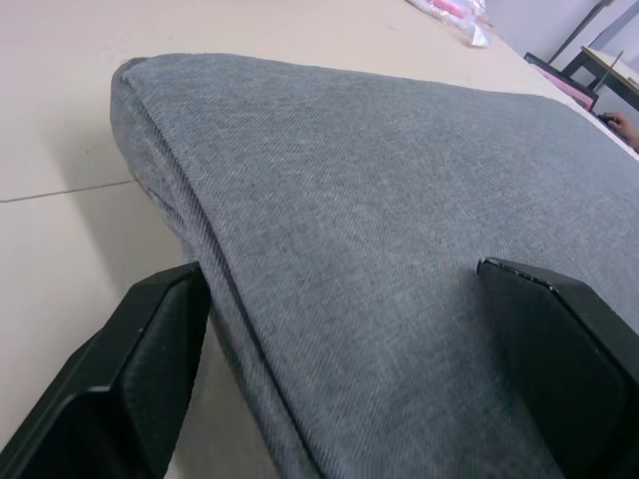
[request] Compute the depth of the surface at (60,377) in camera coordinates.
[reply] 6.0 centimetres.
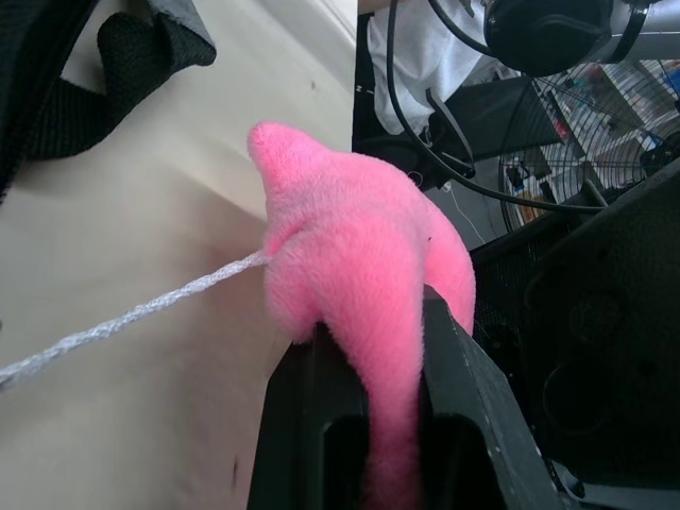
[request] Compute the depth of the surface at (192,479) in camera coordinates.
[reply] 9.4 centimetres.
